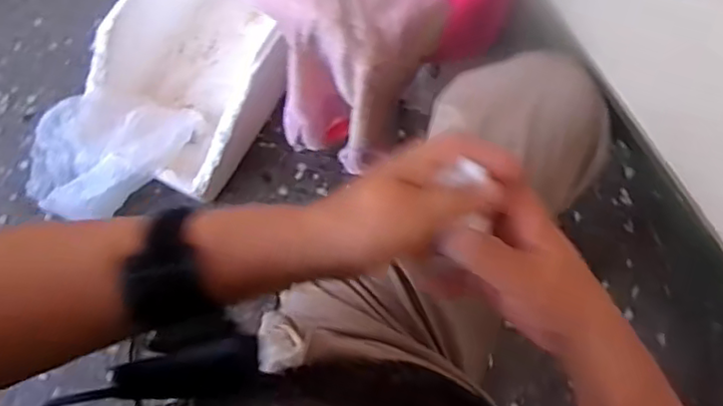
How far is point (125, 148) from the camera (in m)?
0.83
